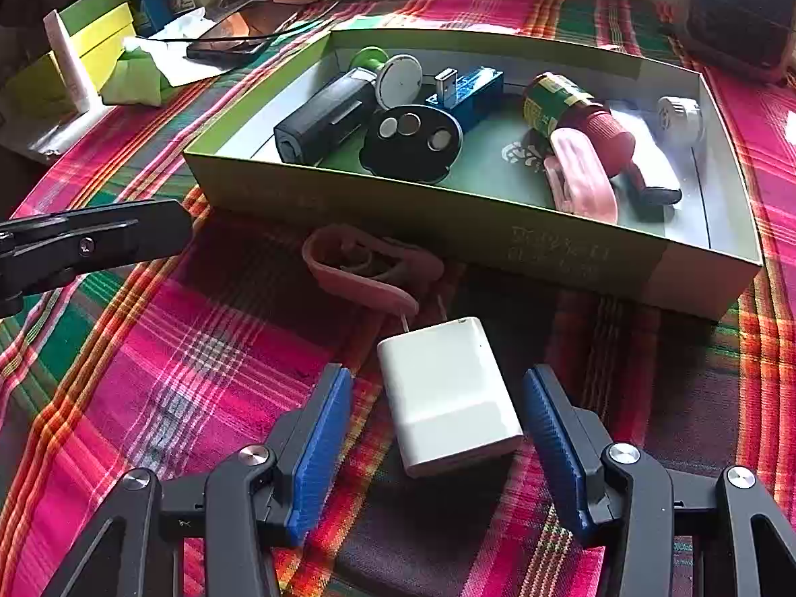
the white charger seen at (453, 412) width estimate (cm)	3.2
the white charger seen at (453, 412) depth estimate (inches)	4.2
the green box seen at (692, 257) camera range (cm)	11.5
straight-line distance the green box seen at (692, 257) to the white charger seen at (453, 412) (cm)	8.9
